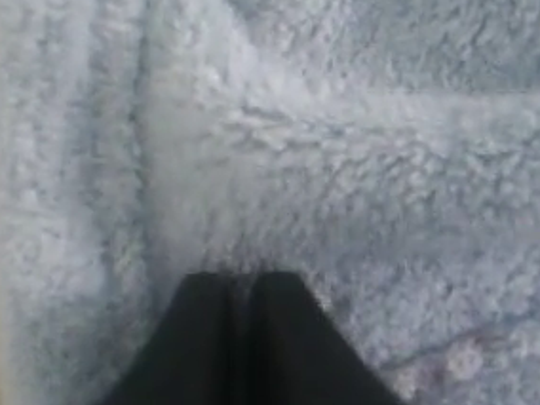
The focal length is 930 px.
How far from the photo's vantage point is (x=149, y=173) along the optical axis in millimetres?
120

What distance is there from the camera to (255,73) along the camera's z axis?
0.118 metres

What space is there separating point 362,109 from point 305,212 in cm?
1.5

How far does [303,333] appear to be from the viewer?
0.327 feet

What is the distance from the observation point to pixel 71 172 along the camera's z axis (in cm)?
11.8

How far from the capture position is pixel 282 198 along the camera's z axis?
11.8 cm

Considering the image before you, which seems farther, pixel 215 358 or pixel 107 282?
pixel 107 282

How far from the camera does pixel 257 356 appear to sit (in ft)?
0.342

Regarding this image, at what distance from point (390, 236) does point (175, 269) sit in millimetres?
28

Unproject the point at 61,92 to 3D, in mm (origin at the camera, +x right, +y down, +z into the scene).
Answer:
(-26, -14, 116)

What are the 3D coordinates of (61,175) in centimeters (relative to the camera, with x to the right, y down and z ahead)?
(-2.6, -0.3, 11.8)

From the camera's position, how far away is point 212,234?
4.71 inches

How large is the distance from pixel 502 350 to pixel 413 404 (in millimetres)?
13

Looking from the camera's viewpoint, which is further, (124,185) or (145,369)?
(124,185)

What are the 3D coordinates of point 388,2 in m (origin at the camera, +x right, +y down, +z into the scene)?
(0.016, -0.026, 0.122)

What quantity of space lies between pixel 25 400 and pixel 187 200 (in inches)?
1.28

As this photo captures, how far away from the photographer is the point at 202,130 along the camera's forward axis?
117mm

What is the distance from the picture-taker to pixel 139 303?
0.120 metres

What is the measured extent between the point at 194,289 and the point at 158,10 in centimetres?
3.6
